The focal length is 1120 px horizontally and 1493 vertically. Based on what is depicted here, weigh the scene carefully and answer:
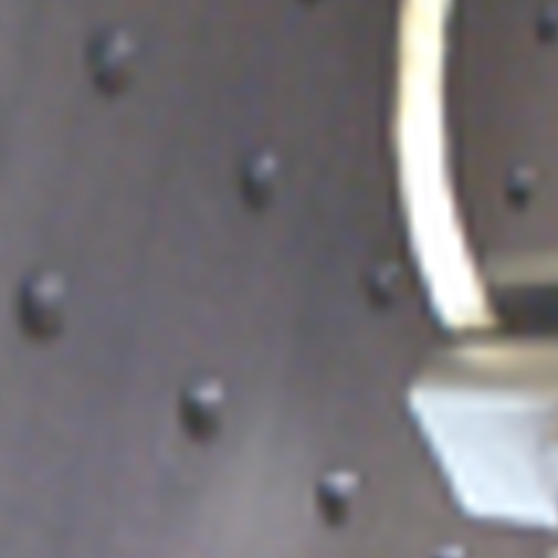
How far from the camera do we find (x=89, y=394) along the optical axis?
0.421ft

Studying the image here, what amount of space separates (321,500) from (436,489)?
21mm

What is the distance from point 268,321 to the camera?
145 millimetres

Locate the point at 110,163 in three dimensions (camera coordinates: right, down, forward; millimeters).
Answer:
(-20, -10, 132)

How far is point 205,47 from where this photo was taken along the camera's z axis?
142 millimetres

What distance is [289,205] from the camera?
0.148 m

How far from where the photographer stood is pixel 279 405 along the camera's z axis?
145 mm

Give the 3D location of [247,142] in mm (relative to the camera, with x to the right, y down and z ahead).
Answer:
(-4, -13, 145)

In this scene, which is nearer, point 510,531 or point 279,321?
point 279,321

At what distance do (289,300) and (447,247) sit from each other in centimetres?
2.1

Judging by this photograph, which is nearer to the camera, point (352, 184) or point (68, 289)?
point (68, 289)

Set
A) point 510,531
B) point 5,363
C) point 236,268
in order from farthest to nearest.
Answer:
1. point 510,531
2. point 236,268
3. point 5,363

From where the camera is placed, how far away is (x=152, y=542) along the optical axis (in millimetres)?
132

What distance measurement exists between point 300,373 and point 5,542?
1.76 inches

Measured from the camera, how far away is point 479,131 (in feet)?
0.569

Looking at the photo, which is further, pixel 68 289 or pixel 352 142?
pixel 352 142

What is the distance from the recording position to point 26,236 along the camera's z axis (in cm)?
12.5

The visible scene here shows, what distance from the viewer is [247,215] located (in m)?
0.144

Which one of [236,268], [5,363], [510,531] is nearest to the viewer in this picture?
[5,363]

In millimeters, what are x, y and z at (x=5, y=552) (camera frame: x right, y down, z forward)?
(-30, 23, 120)

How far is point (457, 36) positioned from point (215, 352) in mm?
60
